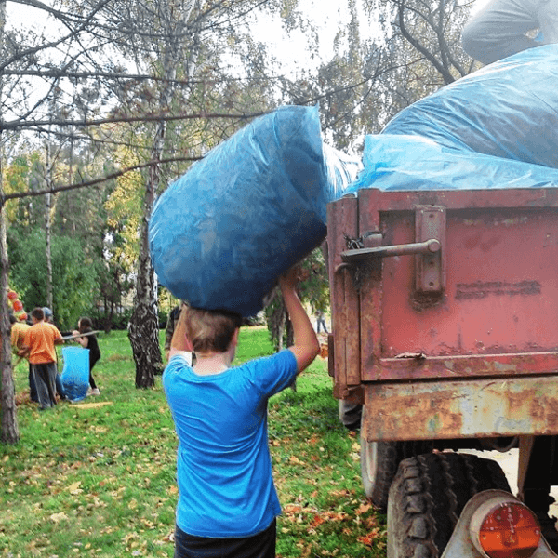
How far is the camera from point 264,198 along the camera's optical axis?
248 cm

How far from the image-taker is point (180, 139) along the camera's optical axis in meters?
11.1

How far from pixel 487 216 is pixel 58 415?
9.46 metres

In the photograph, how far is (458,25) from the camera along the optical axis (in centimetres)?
1316

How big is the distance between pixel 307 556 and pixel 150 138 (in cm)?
931

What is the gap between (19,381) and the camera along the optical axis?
49.0 ft

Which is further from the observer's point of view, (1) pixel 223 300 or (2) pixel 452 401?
(1) pixel 223 300

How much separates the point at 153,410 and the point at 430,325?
8.75 metres

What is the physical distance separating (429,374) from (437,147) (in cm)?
89

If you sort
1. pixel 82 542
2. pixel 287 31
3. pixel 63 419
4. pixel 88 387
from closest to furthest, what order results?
pixel 82 542, pixel 63 419, pixel 88 387, pixel 287 31

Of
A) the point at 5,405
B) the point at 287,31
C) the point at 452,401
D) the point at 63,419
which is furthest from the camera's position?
the point at 287,31

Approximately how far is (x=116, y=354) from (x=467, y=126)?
19065 millimetres

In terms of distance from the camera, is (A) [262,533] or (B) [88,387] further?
(B) [88,387]

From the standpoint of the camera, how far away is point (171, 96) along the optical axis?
7.93 m

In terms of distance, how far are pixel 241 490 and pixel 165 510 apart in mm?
3427

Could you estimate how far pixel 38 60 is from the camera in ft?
23.3

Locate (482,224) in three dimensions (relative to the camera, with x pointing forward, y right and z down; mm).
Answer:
(2102, 661, -177)

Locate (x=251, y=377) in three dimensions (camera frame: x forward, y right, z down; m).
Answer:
(2.40, -0.10, 0.36)

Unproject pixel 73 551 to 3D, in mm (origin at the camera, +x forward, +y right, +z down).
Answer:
(4789, -1527, 2024)

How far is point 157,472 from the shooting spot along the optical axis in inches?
262

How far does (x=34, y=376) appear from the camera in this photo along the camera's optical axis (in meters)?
10.9

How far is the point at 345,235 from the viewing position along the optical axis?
2082 millimetres

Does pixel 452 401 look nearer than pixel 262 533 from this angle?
Yes
